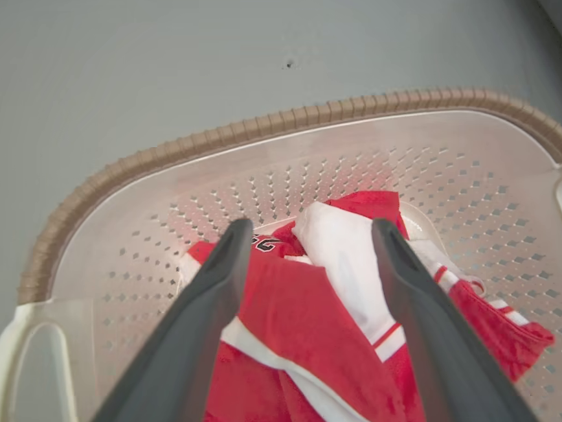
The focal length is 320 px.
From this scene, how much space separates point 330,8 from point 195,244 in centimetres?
31.0

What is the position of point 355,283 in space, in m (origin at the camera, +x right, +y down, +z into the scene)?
(0.049, 0.048, 0.203)

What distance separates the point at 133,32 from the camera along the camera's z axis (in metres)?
0.36

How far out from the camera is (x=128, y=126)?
0.33m

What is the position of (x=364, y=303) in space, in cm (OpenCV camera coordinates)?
(5.4, 5.9, 19.8)

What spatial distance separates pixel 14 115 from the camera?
0.34 m

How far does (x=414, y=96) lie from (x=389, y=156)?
0.196 feet

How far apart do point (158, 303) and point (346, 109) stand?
19.1cm

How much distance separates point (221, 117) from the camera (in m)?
0.33

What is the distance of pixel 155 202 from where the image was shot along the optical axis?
186 mm

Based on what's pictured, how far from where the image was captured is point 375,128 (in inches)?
7.14

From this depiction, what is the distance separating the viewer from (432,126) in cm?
18.3

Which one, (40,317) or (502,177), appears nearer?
(40,317)

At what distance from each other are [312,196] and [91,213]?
146 mm

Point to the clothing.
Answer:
(296,319)

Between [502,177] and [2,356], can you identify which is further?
[502,177]

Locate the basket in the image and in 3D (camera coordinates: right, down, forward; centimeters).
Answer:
[309,117], at (1.5, -4.8, 16.1)

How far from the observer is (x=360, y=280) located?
0.666ft

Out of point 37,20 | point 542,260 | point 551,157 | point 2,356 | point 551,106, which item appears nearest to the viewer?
point 2,356
